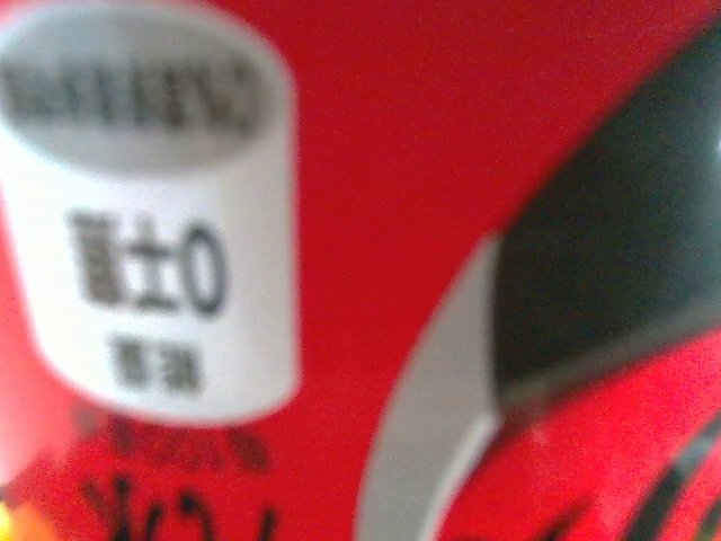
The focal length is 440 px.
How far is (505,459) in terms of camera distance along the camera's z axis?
0.06 m

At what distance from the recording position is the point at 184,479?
0.07 metres

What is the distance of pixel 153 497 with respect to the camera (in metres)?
0.08
